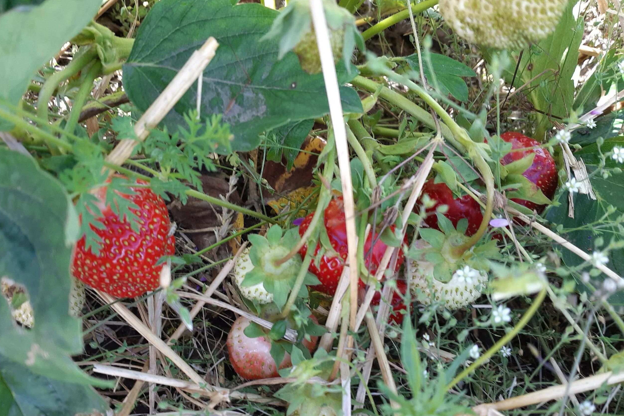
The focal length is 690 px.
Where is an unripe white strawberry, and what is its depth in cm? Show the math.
Pixel: (449, 290)
Edge pixels: (409, 282), (485, 287)
Size in pixels = √((485 - 409)² + (287 - 282)²) = 76 px
Physical size ≈ 2.3 cm
Distance from the camera = focal length × physical size / size in pixels = 690 × 2.3 / 76 = 20.9 cm
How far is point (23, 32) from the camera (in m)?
0.159
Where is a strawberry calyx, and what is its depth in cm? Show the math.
Pixel: (450, 249)
Edge pixels: (414, 243), (498, 256)
Size in pixels = √((498 - 414)² + (256 - 243)²) = 85 px
Physical size ≈ 2.6 cm
Distance from the camera = focal length × physical size / size in pixels = 690 × 2.6 / 85 = 21.1 cm
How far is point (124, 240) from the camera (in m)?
0.205
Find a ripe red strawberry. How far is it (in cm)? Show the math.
Pixel: (126, 247)
Edge pixels: (98, 290), (160, 197)
Size in pixels = √((160 - 98)² + (290 - 197)²) = 112 px
Physical size ≈ 3.3 cm
Distance from the camera = focal length × physical size / size in pixels = 690 × 3.3 / 112 = 20.3 cm
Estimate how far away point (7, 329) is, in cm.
16.4
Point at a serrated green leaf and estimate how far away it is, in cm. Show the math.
Pixel: (444, 74)
Edge pixels: (409, 55), (468, 89)
Size in pixels = √((468 - 409)² + (89 - 55)²) = 68 px
Physical size ≈ 2.4 cm
Distance from the camera = focal length × physical size / size in pixels = 690 × 2.4 / 68 = 24.4 cm
